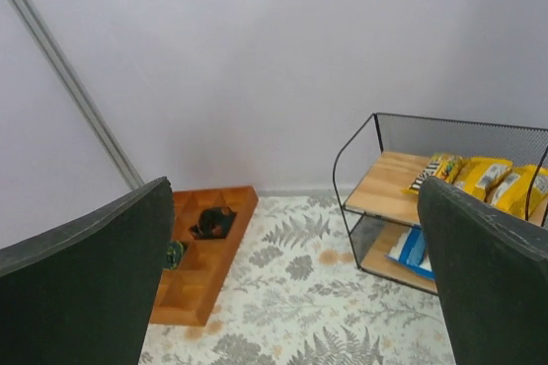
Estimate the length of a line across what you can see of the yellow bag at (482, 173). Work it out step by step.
Actual size ~ 5.8 cm
Edges: (467, 161), (496, 184)
Size in pixels = sqrt((496 - 467)**2 + (184 - 161)**2) = 37 px
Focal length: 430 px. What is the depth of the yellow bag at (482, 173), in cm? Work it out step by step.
Distance = focal length * actual size / size in pixels = 430 * 5.8 / 37 = 67.4 cm
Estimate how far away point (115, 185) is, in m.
1.176
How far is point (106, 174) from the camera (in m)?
1.155
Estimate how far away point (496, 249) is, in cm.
9.0
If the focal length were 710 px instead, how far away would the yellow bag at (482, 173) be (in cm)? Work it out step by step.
Distance = focal length * actual size / size in pixels = 710 * 5.8 / 37 = 111.3 cm
